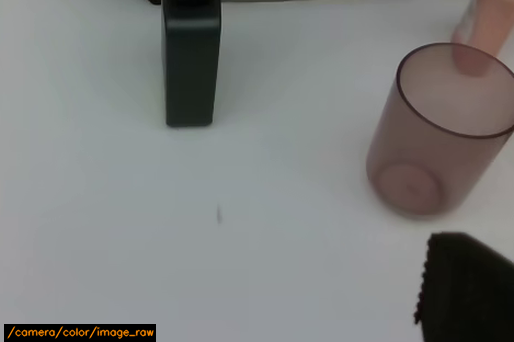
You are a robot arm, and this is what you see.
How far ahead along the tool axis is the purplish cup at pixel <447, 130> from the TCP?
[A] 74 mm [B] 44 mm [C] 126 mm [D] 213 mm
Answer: [D] 213 mm
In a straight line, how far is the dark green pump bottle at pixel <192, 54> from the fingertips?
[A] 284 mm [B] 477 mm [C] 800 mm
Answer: [A] 284 mm
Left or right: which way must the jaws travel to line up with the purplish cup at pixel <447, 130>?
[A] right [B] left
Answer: [A] right
